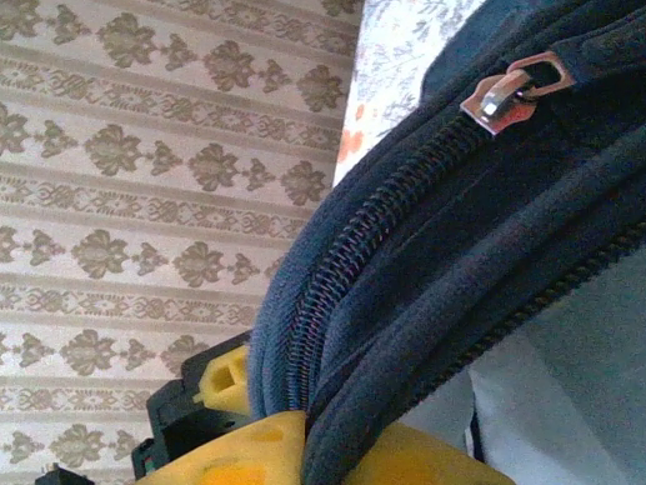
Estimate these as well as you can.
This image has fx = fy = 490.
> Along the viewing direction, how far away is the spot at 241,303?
Approximately 735 millimetres.
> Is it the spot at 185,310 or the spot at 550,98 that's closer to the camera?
The spot at 550,98 is nearer.
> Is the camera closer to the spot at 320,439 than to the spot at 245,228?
Yes.
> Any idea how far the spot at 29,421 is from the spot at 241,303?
About 330 millimetres, straight-line.
